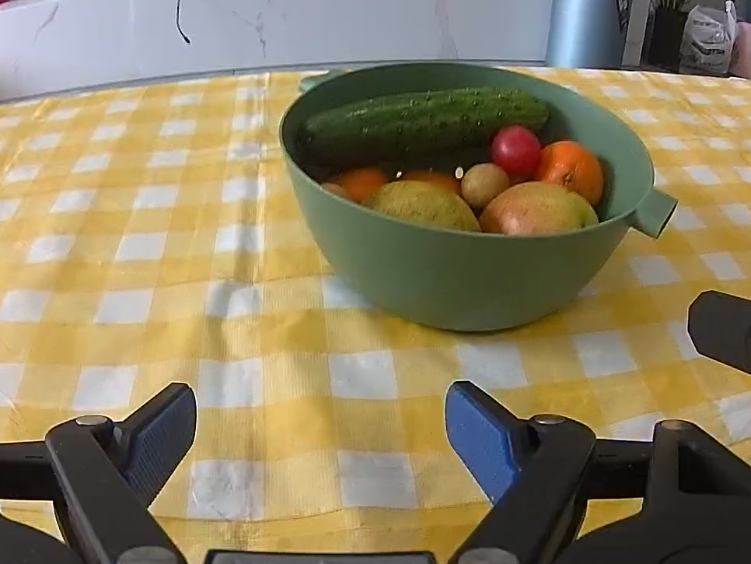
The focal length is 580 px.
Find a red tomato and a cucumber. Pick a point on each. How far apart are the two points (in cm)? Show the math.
Red tomato: pixel (518, 151), depth ~ 30.8 cm
Cucumber: pixel (392, 127), depth ~ 31.0 cm
Difference across the image ~ 7.2 cm
Depth difference = 31.0 - 30.8 = 0.2 cm
Straight-line distance = sqrt(difference across the image**2 + depth difference**2) = sqrt(7.2**2 + 0.2**2) = 7.2 cm
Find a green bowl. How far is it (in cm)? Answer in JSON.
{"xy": [462, 281], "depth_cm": 23.7}
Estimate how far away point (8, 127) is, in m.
0.511
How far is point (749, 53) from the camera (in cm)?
168.3
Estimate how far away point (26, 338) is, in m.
0.287
